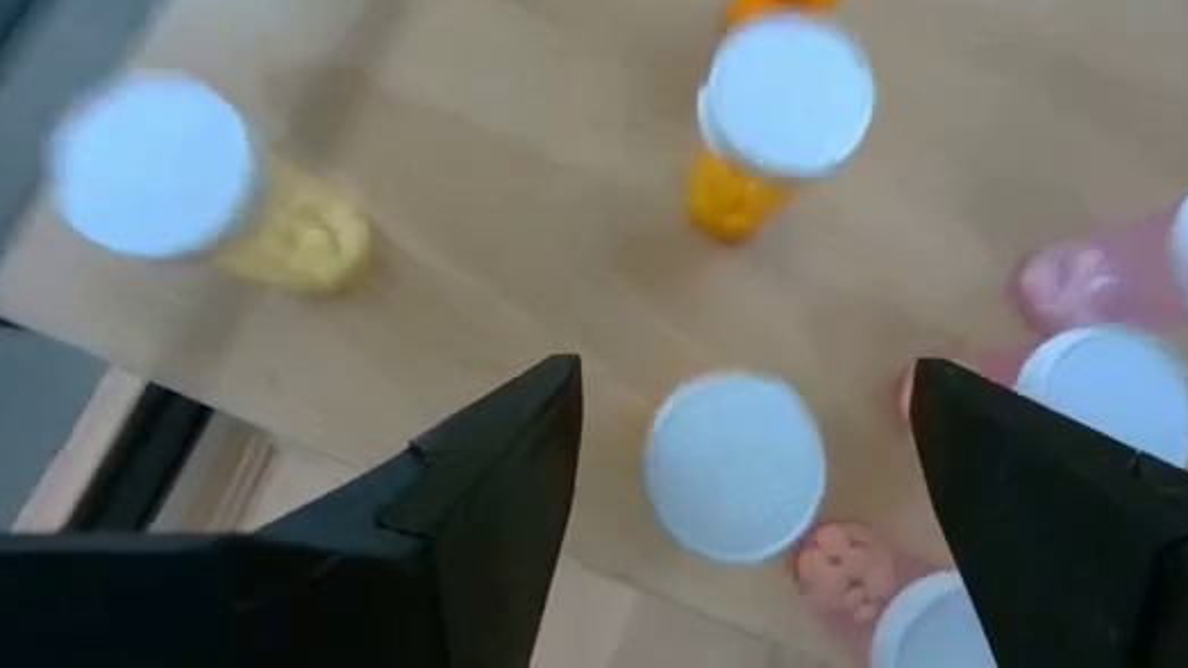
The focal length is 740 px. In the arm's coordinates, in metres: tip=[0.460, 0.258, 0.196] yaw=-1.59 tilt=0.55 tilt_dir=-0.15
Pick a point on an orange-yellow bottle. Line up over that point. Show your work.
Orange-yellow bottle: at (789, 96)
Going straight down, the gripper lands at: (724, 398)
Error right in the image ≈ 0.003 m
Error up in the image ≈ 0.044 m
Image right, in the arm's axes = (cos(yaw), sin(yaw)) = (cos(-1.59), sin(-1.59)) = (-0.019, -1.000)
Image up, in the arm's axes = (-sin(yaw), cos(yaw)) = (1.000, -0.019)
Move = error right * image right + error up * image up = 0.003 * (-0.019, -1.000) + 0.044 * (1.000, -0.019) = (0.044, -0.004) m
New position = tip + move = (0.460, 0.258) + (0.044, -0.004) = (0.504, 0.254) m
Distance to move = sqrt(0.044^2 + (-0.004)^2) = 0.044 m
Lined up to begin with (within 0.02 m)? 0.044 >= 0.02, so no
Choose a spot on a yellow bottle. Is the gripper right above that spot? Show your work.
Yellow bottle: at (169, 187)
Going straight down, the gripper lands at: (724, 398)
Error right in the image ≈ -0.086 m
Error up in the image ≈ 0.028 m
Image right, in the arm's axes = (cos(yaw), sin(yaw)) = (cos(-1.59), sin(-1.59)) = (-0.019, -1.000)
Image up, in the arm's axes = (-sin(yaw), cos(yaw)) = (1.000, -0.019)
Move = error right * image right + error up * image up = -0.086 * (-0.019, -1.000) + 0.028 * (1.000, -0.019) = (0.030, 0.085) m
New position = tip + move = (0.460, 0.258) + (0.030, 0.085) = (0.490, 0.343) m
Distance to move = sqrt(0.030^2 + 0.085^2) = 0.090 m
Lined up (within 0.02 m)? 0.090 >= 0.02, so no
